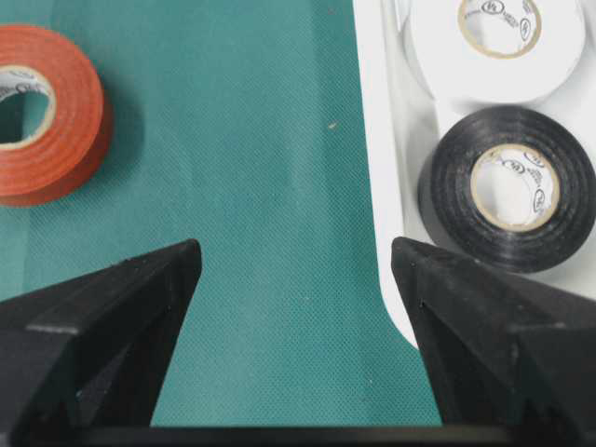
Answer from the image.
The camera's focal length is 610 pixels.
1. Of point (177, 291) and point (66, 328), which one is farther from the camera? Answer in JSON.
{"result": "point (177, 291)"}
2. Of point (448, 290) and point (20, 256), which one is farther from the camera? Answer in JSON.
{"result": "point (20, 256)"}
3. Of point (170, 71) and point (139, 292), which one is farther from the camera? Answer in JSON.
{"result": "point (170, 71)"}
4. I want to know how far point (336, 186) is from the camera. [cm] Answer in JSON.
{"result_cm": 26.4}
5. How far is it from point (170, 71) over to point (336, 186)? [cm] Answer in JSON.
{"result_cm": 9.1}
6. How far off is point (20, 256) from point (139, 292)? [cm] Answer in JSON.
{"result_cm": 16.0}
